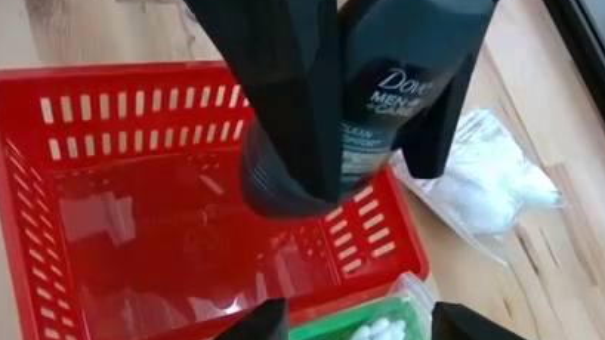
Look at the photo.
Looking at this wrist-camera photo, should the end effector go up or down to be pointed right at the dark Dove bottle located at 366,114?
Answer: up
the red basket located at 18,232 less than 9 in from the end effector fingertips
(yes/no)
Answer: Yes
If the gripper moves 0.46 in in the direction it points, is it still short of the dark Dove bottle located at 366,114, or not? (yes/no)
Answer: Yes
